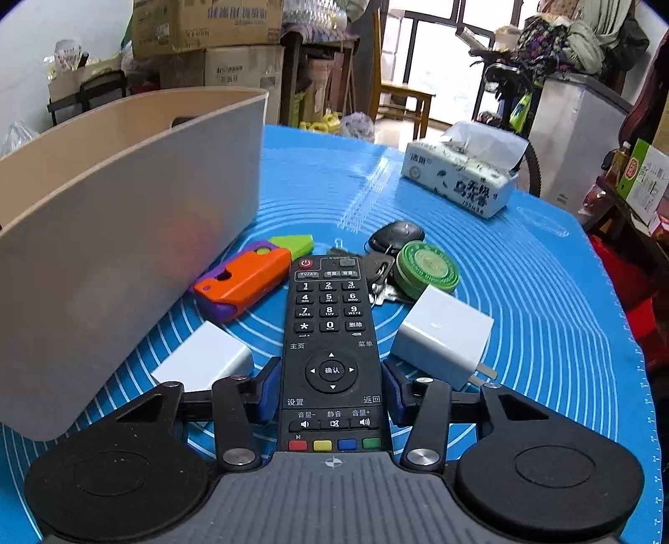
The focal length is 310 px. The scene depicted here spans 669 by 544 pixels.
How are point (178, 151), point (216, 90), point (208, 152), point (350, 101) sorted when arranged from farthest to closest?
1. point (350, 101)
2. point (216, 90)
3. point (208, 152)
4. point (178, 151)

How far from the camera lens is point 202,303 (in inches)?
7.32

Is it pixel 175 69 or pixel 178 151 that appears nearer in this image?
pixel 178 151

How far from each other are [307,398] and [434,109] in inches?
122.17

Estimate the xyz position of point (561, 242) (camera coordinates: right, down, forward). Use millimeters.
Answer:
(302, -71, 331)

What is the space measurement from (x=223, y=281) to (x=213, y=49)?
0.866 meters

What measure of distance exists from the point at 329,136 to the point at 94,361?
18.80 inches

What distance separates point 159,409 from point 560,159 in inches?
56.56

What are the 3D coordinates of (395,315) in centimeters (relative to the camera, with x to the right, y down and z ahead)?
(4.2, 1.4, 21.0)

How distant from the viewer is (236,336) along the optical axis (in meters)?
0.185

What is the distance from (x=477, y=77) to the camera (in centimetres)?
210.6

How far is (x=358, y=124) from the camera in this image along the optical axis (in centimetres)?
154.3

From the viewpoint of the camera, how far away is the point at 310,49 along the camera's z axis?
106.8cm

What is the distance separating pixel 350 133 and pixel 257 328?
1.624 metres

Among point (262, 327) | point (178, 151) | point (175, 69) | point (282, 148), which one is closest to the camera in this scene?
point (178, 151)

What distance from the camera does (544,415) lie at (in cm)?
6.5

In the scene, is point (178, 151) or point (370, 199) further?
point (370, 199)

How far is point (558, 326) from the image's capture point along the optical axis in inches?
8.56

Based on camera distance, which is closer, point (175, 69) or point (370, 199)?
point (370, 199)

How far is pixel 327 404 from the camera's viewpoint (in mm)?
122

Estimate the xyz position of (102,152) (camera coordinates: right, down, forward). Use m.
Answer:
(-0.242, -0.148, 0.235)

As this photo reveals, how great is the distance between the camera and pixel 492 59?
0.800 m

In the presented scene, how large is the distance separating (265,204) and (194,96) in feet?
0.444
